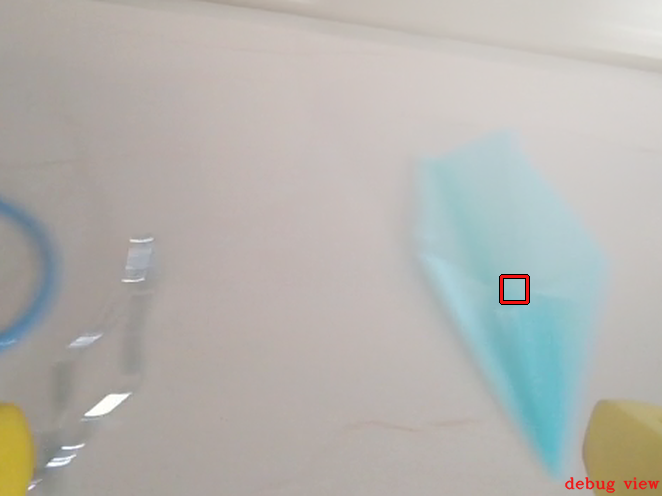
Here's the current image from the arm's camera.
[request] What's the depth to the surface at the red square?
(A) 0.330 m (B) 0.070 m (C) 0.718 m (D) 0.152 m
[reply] A
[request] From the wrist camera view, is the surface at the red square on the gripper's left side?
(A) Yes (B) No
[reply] B
